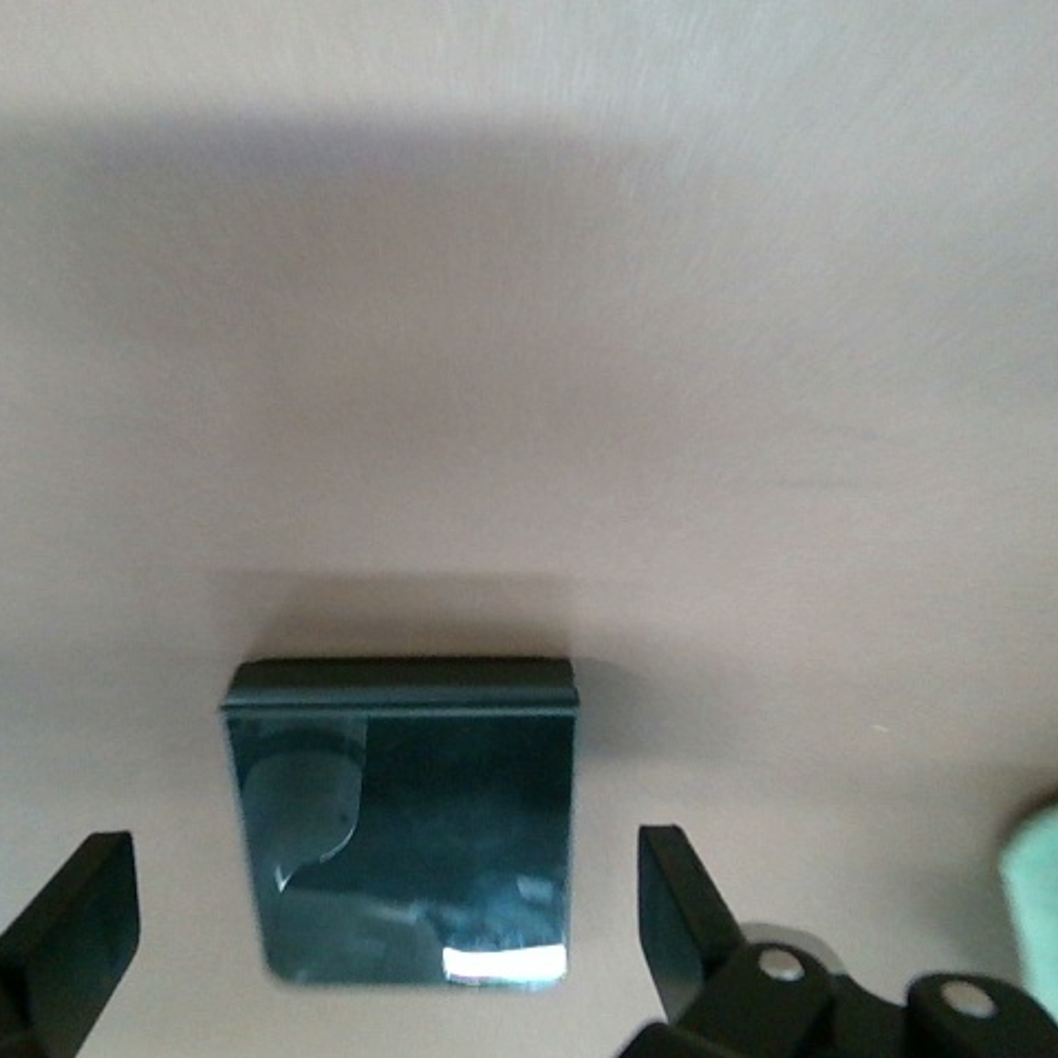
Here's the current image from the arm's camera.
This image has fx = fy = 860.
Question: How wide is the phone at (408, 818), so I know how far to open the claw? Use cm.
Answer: About 6.5 cm.

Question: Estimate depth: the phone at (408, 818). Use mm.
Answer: Maybe 170 mm.

